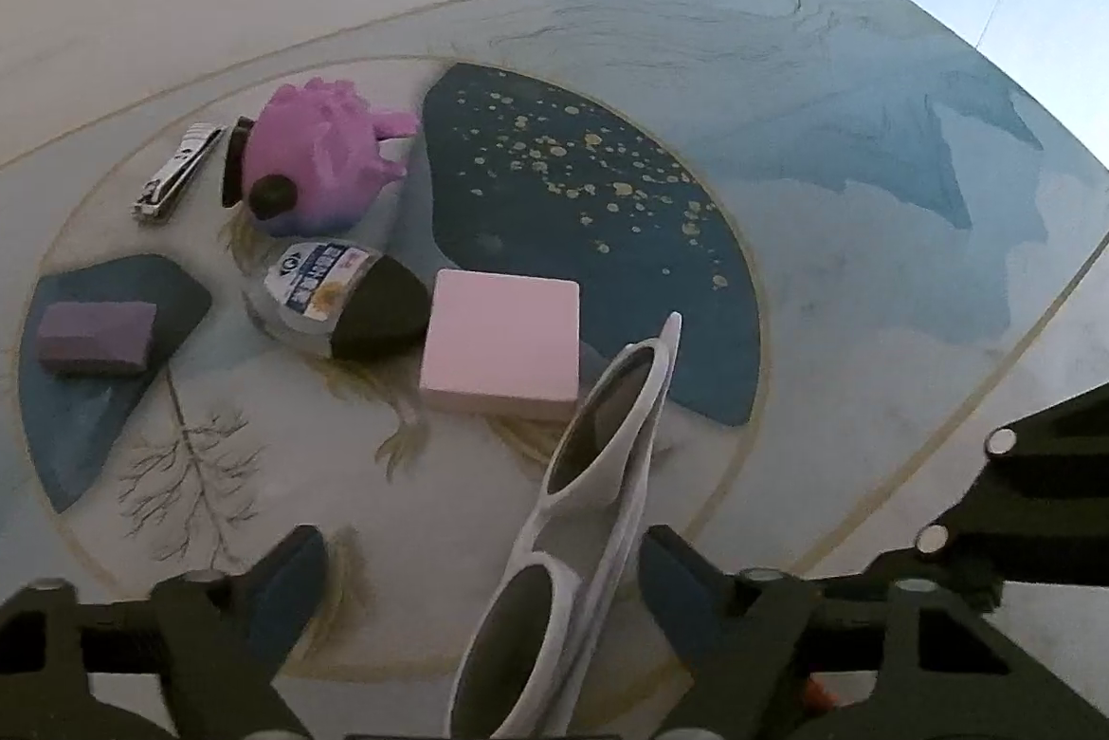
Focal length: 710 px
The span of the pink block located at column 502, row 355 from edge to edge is 42mm.
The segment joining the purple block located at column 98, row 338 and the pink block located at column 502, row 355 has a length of 119mm.
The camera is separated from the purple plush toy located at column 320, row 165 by 192mm.
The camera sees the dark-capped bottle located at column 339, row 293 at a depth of 193mm.
